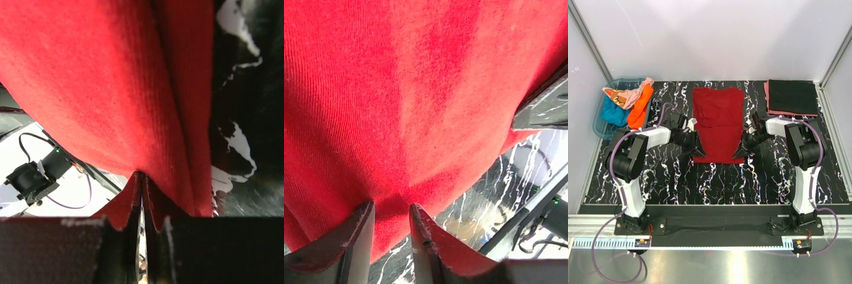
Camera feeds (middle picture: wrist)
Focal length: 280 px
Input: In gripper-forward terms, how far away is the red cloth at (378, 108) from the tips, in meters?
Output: around 0.011 meters
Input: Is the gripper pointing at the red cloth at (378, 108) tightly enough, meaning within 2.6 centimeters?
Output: no
